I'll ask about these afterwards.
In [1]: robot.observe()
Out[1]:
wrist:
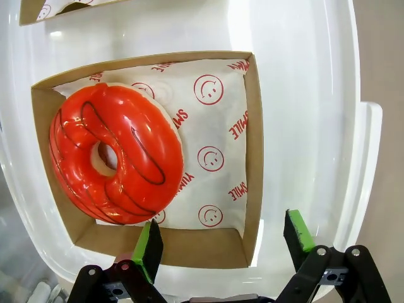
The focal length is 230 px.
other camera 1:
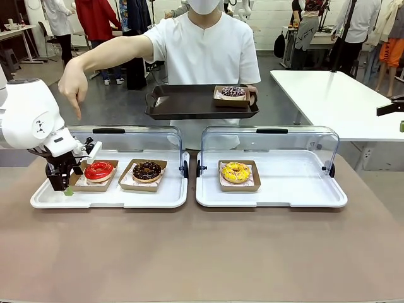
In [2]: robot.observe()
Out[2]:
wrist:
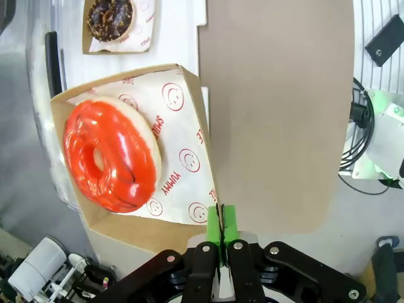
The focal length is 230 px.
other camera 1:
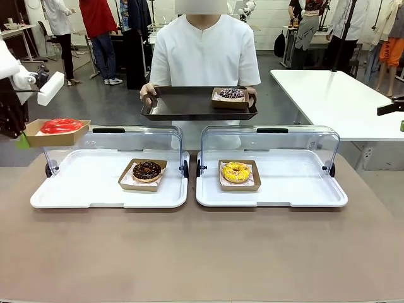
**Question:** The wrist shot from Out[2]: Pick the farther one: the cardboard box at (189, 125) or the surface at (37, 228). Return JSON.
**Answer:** {"result": "surface at (37, 228)"}

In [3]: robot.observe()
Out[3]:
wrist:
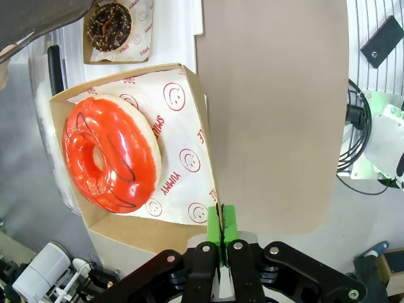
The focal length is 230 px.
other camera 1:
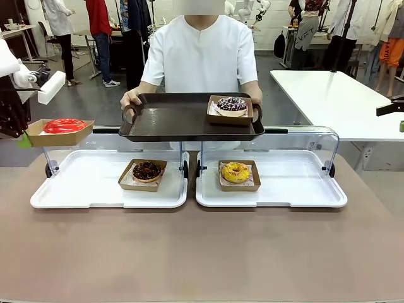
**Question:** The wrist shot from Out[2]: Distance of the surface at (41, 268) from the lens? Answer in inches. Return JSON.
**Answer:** {"result_in": 74.6}

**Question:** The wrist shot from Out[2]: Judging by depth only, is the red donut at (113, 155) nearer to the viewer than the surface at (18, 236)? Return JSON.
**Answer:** {"result": true}

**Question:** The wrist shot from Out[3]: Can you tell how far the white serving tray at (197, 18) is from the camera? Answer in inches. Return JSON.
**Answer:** {"result_in": 12.4}

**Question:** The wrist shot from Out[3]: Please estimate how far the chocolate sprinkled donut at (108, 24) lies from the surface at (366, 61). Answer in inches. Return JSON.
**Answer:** {"result_in": 22.2}

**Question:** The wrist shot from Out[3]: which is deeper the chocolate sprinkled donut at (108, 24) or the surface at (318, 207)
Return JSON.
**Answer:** {"result": "surface at (318, 207)"}

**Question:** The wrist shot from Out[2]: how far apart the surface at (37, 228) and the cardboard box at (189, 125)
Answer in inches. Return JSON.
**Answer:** {"result_in": 126.3}

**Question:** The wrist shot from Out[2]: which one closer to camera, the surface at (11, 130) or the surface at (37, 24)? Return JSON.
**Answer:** {"result": "surface at (37, 24)"}

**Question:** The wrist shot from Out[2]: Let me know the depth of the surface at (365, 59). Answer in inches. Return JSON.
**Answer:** {"result_in": 16.0}

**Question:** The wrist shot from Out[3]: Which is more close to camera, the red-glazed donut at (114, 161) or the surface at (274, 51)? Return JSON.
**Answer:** {"result": "red-glazed donut at (114, 161)"}

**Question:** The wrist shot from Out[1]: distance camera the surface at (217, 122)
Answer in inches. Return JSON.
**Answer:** {"result_in": 5.3}

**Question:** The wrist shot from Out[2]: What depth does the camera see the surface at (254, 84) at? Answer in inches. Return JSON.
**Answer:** {"result_in": 14.0}

